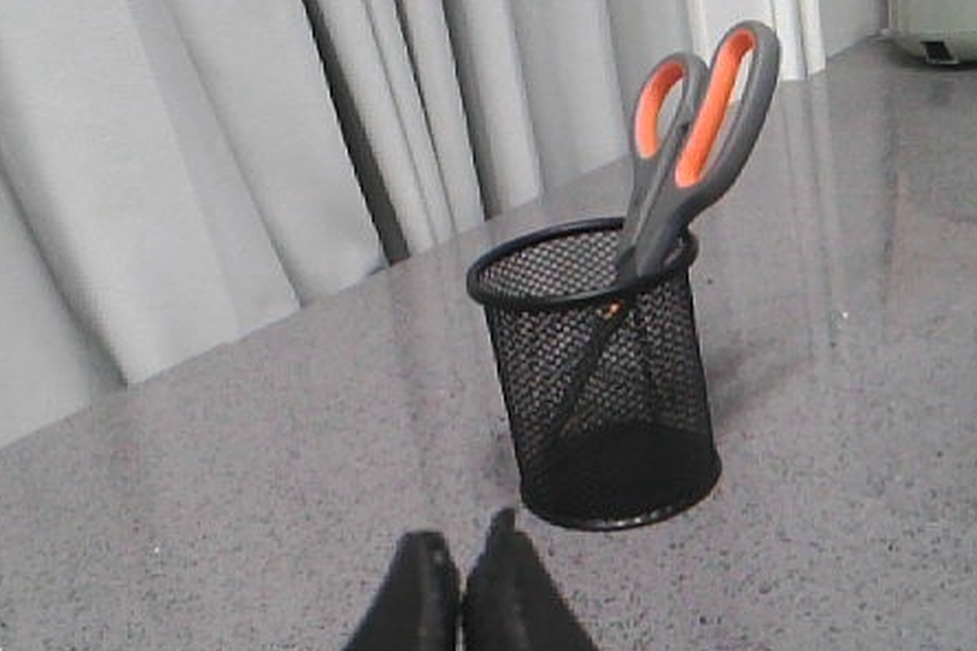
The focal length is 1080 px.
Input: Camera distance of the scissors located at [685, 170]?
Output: ~404 millimeters.
